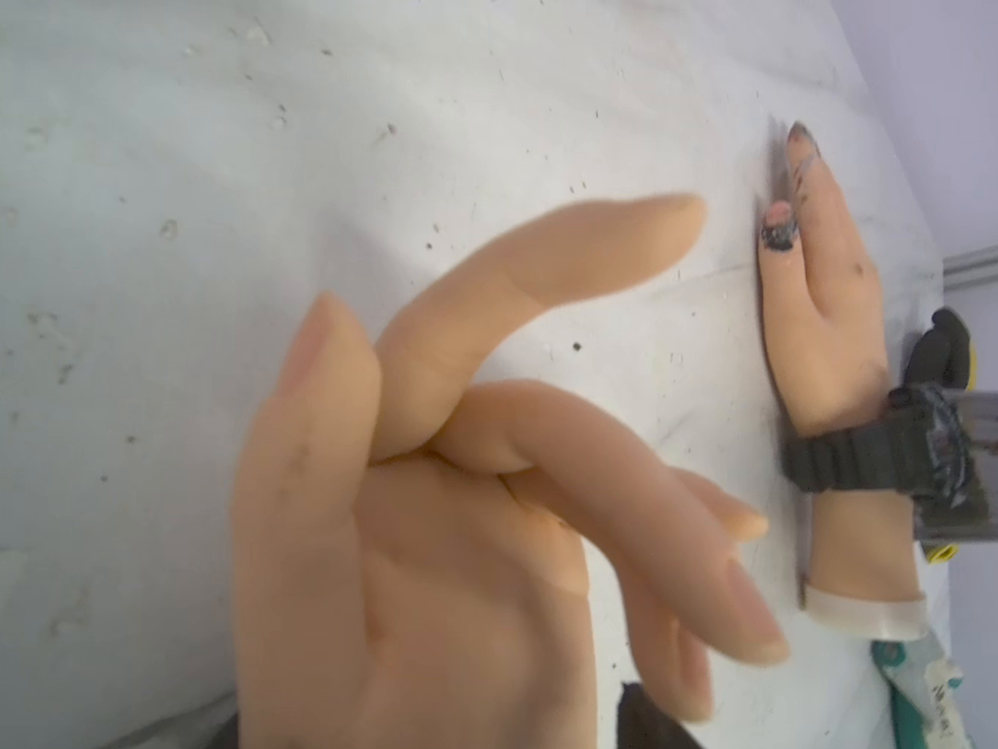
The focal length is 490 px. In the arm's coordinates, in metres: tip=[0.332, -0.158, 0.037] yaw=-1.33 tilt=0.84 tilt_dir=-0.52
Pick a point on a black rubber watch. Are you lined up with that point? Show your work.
Black rubber watch: at (909, 451)
Spot straight below the gripper: (459, 710)
Gap right in the image ≈ 0.229 m
Gap up in the image ≈ 0.054 m
Image right, in the arm's axes = (cos(yaw), sin(yaw)) = (cos(-1.33), sin(-1.33)) = (0.238, -0.971)
Image up, in the arm's axes = (-sin(yaw), cos(yaw)) = (0.971, 0.238)
Move = gap right × image right + gap up × image up = 0.229 × (0.238, -0.971) + 0.054 × (0.971, 0.238) = (0.107, -0.210) m
New position = tip + move = (0.332, -0.158) + (0.107, -0.210) = (0.439, -0.368) m
Distance to move = √(0.107² + (-0.210)²) = 0.236 m
Lined up (within 0.02 m)? 0.236 ≥ 0.02, so no
